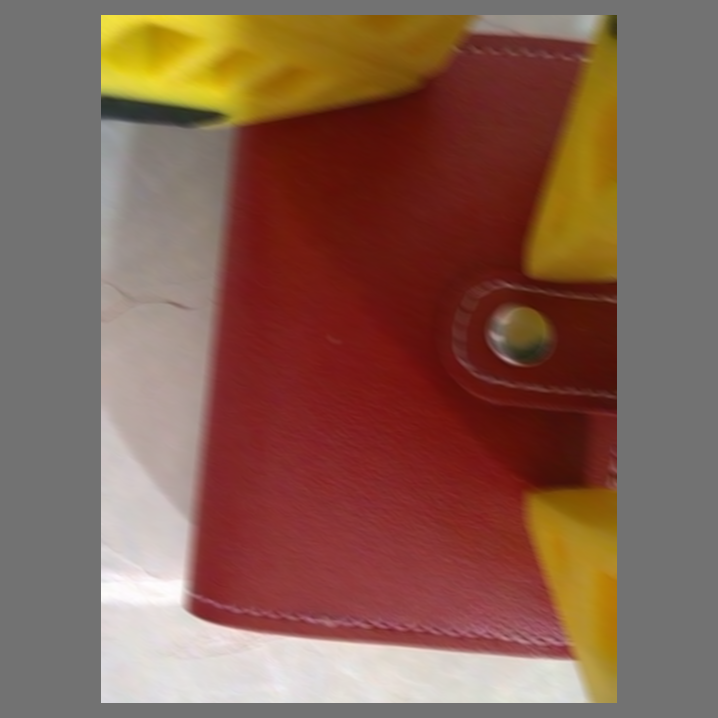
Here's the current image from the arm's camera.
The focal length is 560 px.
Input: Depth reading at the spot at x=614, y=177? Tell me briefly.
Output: Looks like 72mm.
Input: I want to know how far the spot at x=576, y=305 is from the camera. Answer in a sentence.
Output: It's about 91mm away.
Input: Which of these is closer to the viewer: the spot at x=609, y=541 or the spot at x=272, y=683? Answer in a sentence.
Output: It looks like the spot at x=609, y=541 is nearer.
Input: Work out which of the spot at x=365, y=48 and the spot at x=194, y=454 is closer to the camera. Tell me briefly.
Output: the spot at x=365, y=48
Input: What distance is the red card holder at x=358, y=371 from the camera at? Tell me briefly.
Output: Depth: 92mm.
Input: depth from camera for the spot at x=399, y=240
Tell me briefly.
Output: Somewhere near 93mm.
